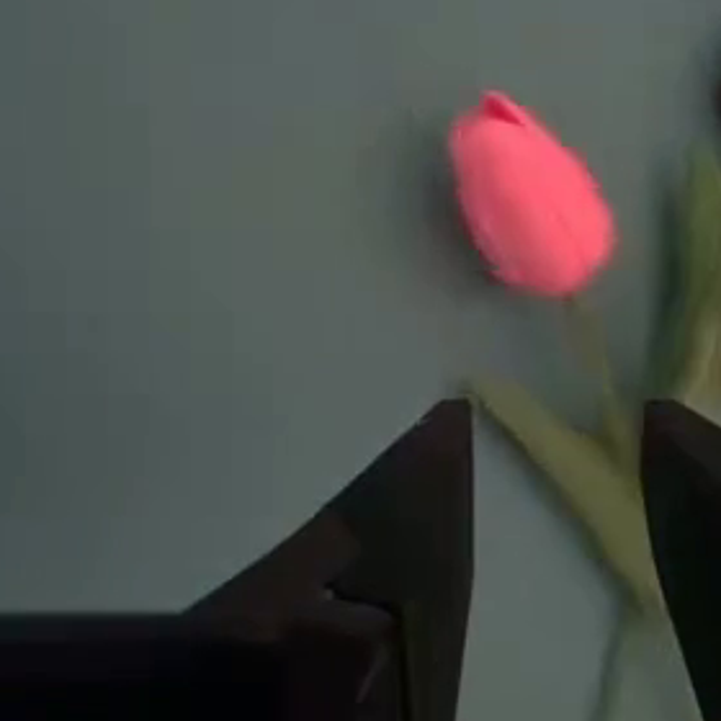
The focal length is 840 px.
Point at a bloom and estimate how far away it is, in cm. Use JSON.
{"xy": [539, 217], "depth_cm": 18.6}
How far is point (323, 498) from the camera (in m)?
0.18
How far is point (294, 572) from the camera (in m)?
0.06
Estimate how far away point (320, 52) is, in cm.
18.4
